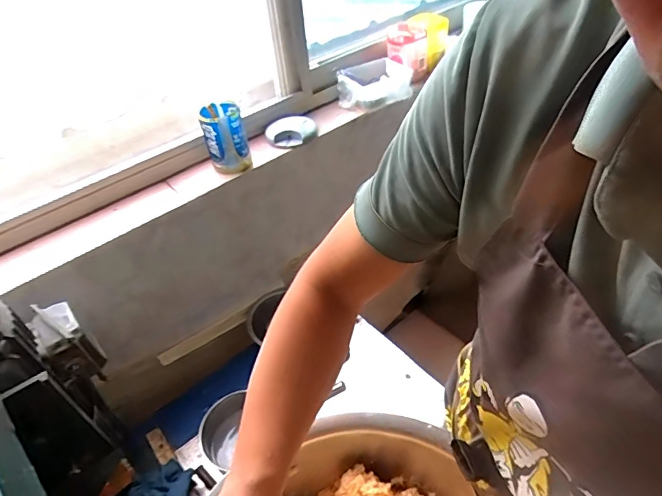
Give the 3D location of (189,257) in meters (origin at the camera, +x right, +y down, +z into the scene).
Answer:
(-0.303, 0.020, 0.959)

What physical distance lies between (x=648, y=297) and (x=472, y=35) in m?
0.18

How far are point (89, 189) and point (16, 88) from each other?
0.21 m

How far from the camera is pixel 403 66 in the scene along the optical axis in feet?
3.75

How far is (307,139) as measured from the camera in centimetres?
101.1

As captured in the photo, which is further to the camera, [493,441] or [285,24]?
[285,24]

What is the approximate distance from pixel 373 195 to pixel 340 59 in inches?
35.04

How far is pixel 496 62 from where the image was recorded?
268 millimetres

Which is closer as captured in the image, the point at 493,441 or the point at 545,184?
the point at 545,184

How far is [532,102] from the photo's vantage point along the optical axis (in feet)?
0.85

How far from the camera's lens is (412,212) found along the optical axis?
1.152 feet

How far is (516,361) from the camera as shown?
31.4cm

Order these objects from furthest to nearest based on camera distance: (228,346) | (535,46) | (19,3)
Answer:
1. (228,346)
2. (19,3)
3. (535,46)

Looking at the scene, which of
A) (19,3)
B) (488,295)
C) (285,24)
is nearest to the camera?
(488,295)

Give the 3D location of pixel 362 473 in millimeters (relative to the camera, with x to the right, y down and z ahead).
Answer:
(45, 318, 631)

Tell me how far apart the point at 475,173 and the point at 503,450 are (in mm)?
239

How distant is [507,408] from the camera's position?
0.34 meters

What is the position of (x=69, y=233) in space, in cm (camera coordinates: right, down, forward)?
(-50.3, -2.8, 86.0)

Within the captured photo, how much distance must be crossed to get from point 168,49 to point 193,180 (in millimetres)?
255

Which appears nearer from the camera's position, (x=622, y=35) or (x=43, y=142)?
(x=622, y=35)

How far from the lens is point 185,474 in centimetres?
86.6

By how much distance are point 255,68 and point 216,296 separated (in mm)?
605

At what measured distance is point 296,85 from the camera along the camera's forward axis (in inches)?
41.63
